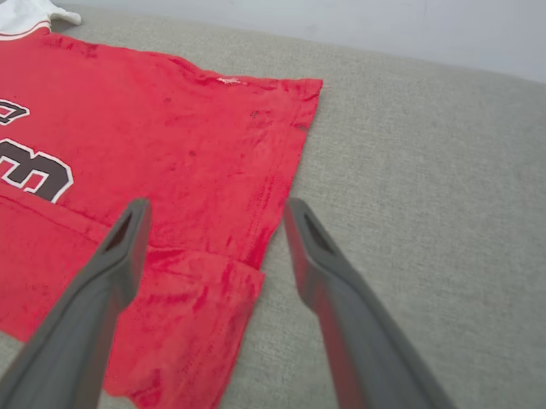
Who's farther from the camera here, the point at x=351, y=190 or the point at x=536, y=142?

point at x=536, y=142

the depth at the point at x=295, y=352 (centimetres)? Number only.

18.1

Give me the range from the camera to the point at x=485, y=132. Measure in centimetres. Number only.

28.8

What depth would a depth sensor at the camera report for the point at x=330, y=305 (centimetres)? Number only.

7.7

